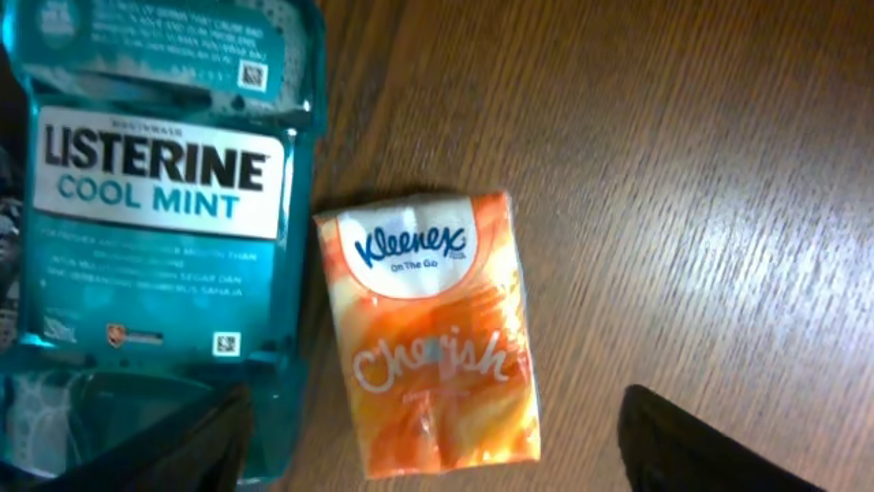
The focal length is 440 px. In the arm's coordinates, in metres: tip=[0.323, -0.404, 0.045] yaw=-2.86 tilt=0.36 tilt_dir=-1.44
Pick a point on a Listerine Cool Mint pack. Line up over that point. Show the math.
Listerine Cool Mint pack: at (174, 86)
Where the gripper would land: (428, 370)
Offset right in the image ~ -0.058 m
Offset up in the image ~ 0.070 m
Image right, in the arm's axes = (cos(yaw), sin(yaw)) = (cos(-2.86), sin(-2.86)) = (-0.961, -0.278)
Image up, in the arm's axes = (-sin(yaw), cos(yaw)) = (0.278, -0.961)
Move = offset right * image right + offset up * image up = -0.058 * (-0.961, -0.278) + 0.070 * (0.278, -0.961) = (0.075, -0.051) m
Target = tip + move = (0.323, -0.404) + (0.075, -0.051) = (0.398, -0.455) m
Distance to move = sqrt(0.075**2 + (-0.051)**2) = 0.091 m
Lined up before moving (within 0.02 m)? 0.091 >= 0.02, so no
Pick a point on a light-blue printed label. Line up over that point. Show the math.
Light-blue printed label: at (208, 45)
Where the gripper would land: (428, 370)
Offset right in the image ~ -0.050 m
Offset up in the image ~ 0.079 m
Image right, in the arm's axes = (cos(yaw), sin(yaw)) = (cos(-2.86), sin(-2.86)) = (-0.961, -0.278)
Image up, in the arm's axes = (-sin(yaw), cos(yaw)) = (0.278, -0.961)
Move = offset right * image right + offset up * image up = -0.050 * (-0.961, -0.278) + 0.079 * (0.278, -0.961) = (0.070, -0.062) m
Target = tip + move = (0.323, -0.404) + (0.070, -0.062) = (0.393, -0.466) m
Distance to move = sqrt(0.070**2 + (-0.062)**2) = 0.094 m
Lined up before moving (within 0.02 m)? 0.094 >= 0.02, so no
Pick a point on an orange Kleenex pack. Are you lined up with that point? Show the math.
Orange Kleenex pack: at (424, 271)
Where the gripper would land: (428, 370)
Offset right in the image ~ -0.001 m
Offset up in the image ~ 0.026 m
Image right, in the arm's axes = (cos(yaw), sin(yaw)) = (cos(-2.86), sin(-2.86)) = (-0.961, -0.278)
Image up, in the arm's axes = (-sin(yaw), cos(yaw)) = (0.278, -0.961)
Move = offset right * image right + offset up * image up = -0.001 * (-0.961, -0.278) + 0.026 * (0.278, -0.961) = (0.008, -0.025) m
Target = tip + move = (0.323, -0.404) + (0.008, -0.025) = (0.331, -0.429) m
Distance to move = sqrt(0.008**2 + (-0.025)**2) = 0.026 m
Lined up (within 0.02 m)? 0.026 >= 0.02, so no
